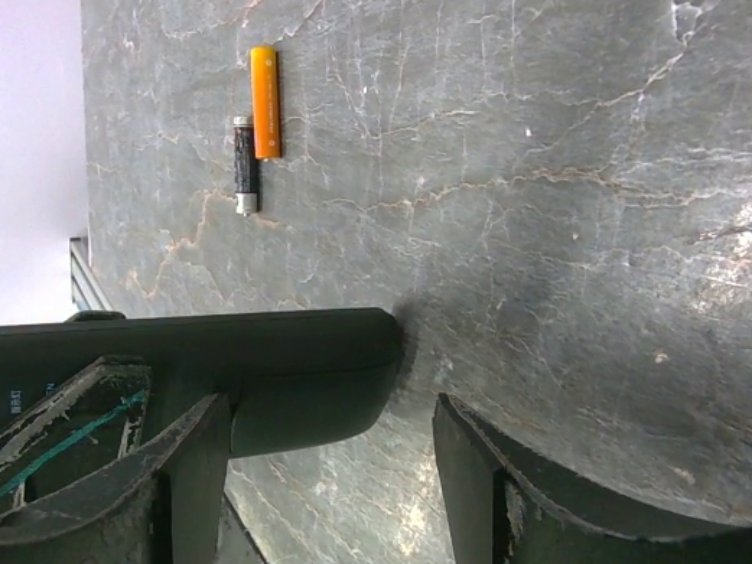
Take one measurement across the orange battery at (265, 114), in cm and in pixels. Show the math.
Real size ≈ 4.2 cm
Edge pixels: (262, 46), (268, 157)
Size in pixels = √((268 - 262)² + (157 - 46)²) = 111 px
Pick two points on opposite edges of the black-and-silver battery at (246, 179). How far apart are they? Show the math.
Real size ≈ 4.1 cm
Edge pixels: (242, 118), (249, 214)
Size in pixels = √((249 - 242)² + (214 - 118)²) = 96 px
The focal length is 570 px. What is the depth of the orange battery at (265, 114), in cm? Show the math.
Depth = focal length × real size / size in pixels = 570 × 4.2 / 111 = 21.6 cm
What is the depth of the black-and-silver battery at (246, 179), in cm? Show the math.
Depth = focal length × real size / size in pixels = 570 × 4.1 / 96 = 24.3 cm
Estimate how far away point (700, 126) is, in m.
0.109
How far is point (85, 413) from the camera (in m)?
0.126
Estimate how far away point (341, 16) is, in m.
0.191
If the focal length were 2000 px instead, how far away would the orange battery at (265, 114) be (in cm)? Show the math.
Depth = focal length × real size / size in pixels = 2000 × 4.2 / 111 = 75.7 cm
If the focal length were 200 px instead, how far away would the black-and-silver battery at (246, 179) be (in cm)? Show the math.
Depth = focal length × real size / size in pixels = 200 × 4.1 / 96 = 8.5 cm
